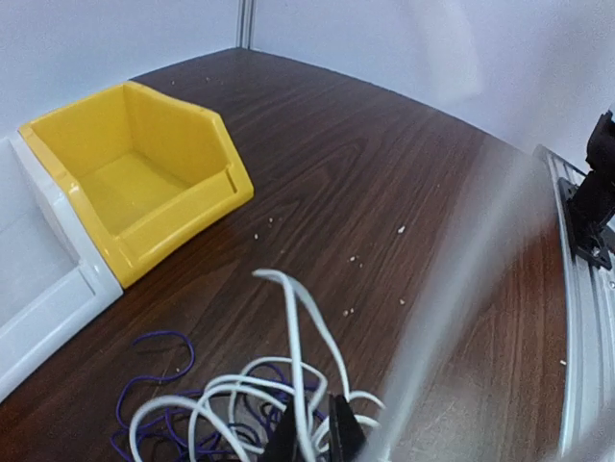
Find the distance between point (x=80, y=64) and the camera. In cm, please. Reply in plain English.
Looking through the camera, point (x=80, y=64) is about 38.3 centimetres away.
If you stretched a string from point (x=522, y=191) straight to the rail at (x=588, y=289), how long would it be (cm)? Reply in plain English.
A string stretched from point (x=522, y=191) to the rail at (x=588, y=289) would measure 16.5 centimetres.
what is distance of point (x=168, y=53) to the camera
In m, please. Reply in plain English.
From the viewpoint of this photo, point (x=168, y=53) is 0.532 metres away.
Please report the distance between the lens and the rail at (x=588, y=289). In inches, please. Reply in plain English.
The depth of the rail at (x=588, y=289) is 10.3 inches.
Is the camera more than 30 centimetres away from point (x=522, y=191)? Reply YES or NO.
YES
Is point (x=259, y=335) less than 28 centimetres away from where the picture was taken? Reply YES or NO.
YES
